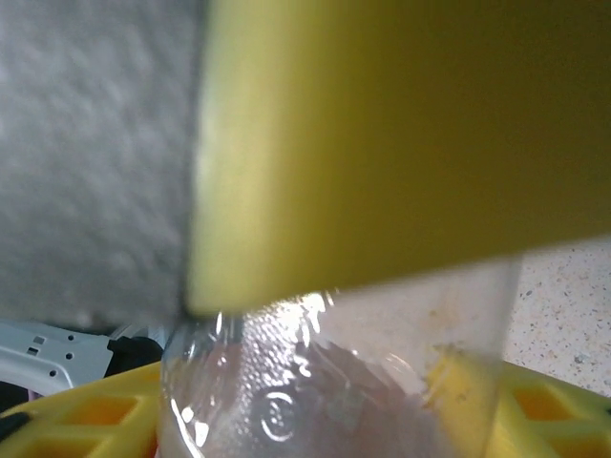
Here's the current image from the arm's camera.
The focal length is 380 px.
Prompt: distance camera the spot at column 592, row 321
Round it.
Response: It's roughly 28 cm from the lens.

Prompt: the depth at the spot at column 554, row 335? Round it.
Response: It's roughly 29 cm from the lens.

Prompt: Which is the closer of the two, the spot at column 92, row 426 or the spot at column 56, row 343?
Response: I'd say the spot at column 92, row 426.

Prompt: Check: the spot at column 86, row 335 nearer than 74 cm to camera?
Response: yes

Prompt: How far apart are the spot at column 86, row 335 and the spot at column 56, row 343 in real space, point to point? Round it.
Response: My estimate is 3 cm.

